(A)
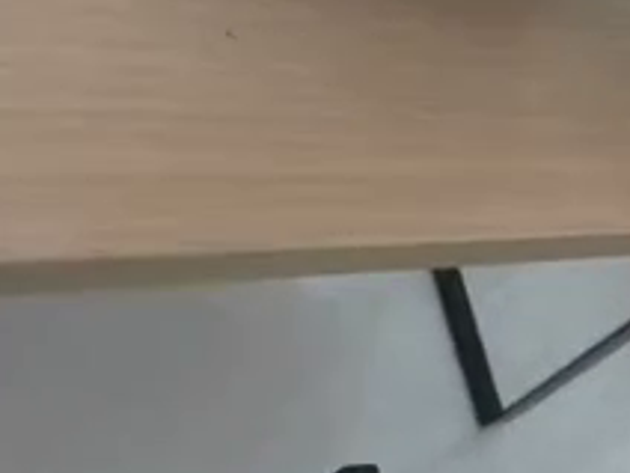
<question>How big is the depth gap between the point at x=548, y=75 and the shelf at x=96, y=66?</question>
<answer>0.039 meters.</answer>
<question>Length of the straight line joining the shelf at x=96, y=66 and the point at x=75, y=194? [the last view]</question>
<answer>0.024 meters.</answer>
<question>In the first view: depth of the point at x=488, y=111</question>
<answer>0.200 meters.</answer>
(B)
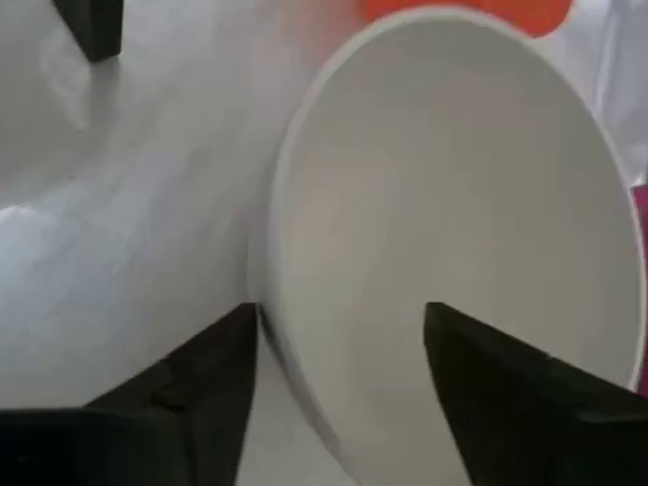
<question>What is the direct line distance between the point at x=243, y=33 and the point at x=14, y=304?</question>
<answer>0.131 meters.</answer>
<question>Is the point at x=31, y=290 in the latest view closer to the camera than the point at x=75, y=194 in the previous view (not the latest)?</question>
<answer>Yes.</answer>
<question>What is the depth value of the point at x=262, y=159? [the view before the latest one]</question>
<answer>0.175 meters.</answer>
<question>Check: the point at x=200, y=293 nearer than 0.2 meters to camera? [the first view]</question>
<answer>No.</answer>
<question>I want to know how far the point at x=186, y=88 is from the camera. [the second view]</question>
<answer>0.163 meters.</answer>
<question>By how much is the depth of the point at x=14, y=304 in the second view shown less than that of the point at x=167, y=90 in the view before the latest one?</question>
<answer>0.046 meters.</answer>
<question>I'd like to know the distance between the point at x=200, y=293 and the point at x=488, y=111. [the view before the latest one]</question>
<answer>0.150 meters.</answer>
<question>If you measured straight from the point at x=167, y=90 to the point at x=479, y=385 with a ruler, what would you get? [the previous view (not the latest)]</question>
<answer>0.200 meters.</answer>
